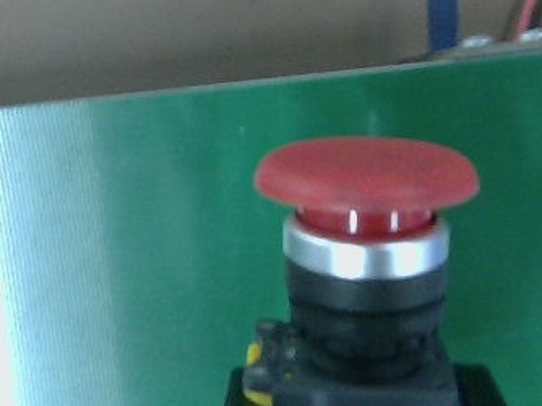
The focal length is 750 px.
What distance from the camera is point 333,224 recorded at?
135 mm

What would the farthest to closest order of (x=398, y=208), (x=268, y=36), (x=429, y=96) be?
(x=268, y=36), (x=429, y=96), (x=398, y=208)

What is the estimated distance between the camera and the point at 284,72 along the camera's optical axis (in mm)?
255

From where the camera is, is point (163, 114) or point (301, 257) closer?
point (301, 257)

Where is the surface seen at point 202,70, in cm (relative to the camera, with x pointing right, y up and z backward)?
(-2.4, 4.5, -25.6)

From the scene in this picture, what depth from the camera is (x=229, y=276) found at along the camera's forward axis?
195 millimetres

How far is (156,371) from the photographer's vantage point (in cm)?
20.0

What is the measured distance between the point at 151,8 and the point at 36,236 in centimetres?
9.6

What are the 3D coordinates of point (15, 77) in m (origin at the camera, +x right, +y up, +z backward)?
(-0.088, 0.043, -0.259)

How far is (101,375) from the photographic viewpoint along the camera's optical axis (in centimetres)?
20.1

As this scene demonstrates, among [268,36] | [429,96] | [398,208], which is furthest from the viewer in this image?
[268,36]

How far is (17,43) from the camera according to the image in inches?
10.13

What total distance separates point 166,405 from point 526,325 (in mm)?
95

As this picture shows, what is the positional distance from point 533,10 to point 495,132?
8.5 centimetres

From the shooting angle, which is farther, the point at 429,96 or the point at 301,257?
the point at 429,96

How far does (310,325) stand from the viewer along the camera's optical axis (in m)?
0.138

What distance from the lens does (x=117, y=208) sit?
19.3cm

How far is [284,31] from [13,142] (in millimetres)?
102

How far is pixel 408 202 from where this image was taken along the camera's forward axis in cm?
13.2

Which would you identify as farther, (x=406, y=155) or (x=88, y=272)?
(x=88, y=272)

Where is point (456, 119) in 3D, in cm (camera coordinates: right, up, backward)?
(4.6, 2.1, -18.4)

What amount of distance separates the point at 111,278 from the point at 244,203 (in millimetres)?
39

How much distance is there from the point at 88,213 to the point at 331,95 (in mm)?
68
